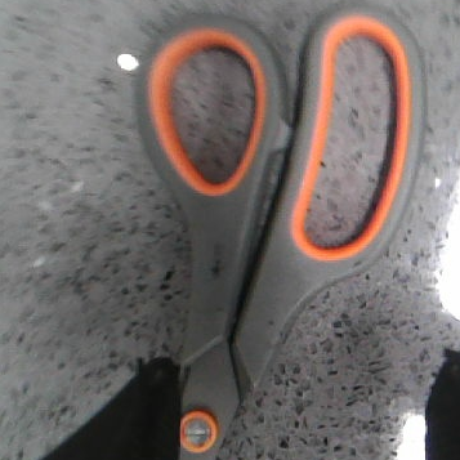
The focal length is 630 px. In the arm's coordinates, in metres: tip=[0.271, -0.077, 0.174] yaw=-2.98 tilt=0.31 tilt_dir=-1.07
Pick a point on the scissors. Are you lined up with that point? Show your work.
Scissors: pixel (253, 286)
Where the gripper would land: (324, 328)
Gap right in the image ≈ -0.018 m
Gap up in the image ≈ 0.013 m
Image right, in the arm's axes = (cos(yaw), sin(yaw)) = (cos(-2.98), sin(-2.98)) = (-0.987, -0.161)
Image up, in the arm's axes = (-sin(yaw), cos(yaw)) = (0.161, -0.987)
Move = gap right · image right + gap up · image up = -0.018 · (-0.987, -0.161) + 0.013 · (0.161, -0.987) = (0.020, -0.010) m
New position = tip + move = (0.271, -0.077) + (0.020, -0.010) = (0.291, -0.087) m
Distance to move = √(0.020² + (-0.010)²) = 0.022 m
Lined up (within 0.02 m)? 0.022 ≥ 0.02, so no
